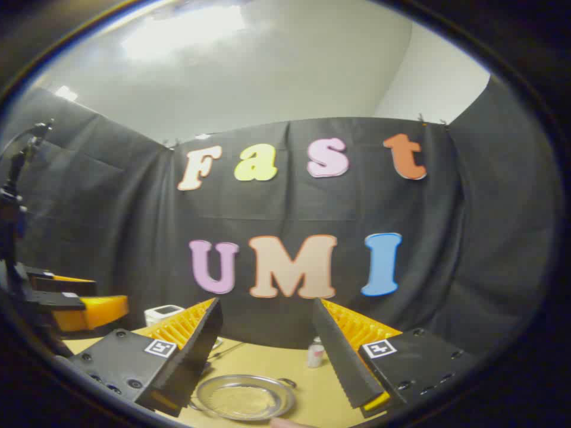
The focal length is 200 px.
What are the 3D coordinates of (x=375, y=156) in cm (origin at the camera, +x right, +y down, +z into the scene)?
(44.0, -32.0, 82.2)

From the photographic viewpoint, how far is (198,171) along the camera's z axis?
3.359ft

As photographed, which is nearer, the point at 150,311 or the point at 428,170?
the point at 150,311

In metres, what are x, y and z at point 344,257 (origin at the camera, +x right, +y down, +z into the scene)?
(0.243, 0.201, 0.741)

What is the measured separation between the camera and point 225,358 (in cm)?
56.8

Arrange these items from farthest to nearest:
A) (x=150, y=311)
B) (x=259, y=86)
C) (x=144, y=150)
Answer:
(x=259, y=86) > (x=144, y=150) > (x=150, y=311)

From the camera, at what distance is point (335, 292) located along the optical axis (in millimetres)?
714

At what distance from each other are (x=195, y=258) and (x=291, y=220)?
20.77 inches

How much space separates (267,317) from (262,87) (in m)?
1.54

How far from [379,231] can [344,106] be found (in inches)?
43.03

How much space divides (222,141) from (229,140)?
0.05 m

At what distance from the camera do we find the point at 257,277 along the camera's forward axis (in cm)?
78.8

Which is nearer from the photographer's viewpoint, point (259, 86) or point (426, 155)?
point (426, 155)

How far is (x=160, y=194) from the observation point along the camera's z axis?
99.4 centimetres

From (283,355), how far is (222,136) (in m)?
1.41

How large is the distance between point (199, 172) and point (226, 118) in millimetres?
559

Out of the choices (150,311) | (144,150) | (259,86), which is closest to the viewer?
(150,311)

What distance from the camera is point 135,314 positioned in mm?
635

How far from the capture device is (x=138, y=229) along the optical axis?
0.86m

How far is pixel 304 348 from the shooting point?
678 millimetres

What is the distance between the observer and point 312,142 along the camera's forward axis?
0.90 meters

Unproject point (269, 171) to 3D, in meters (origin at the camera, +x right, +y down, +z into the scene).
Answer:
(-0.078, -0.238, 0.919)

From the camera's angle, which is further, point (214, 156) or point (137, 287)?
point (214, 156)
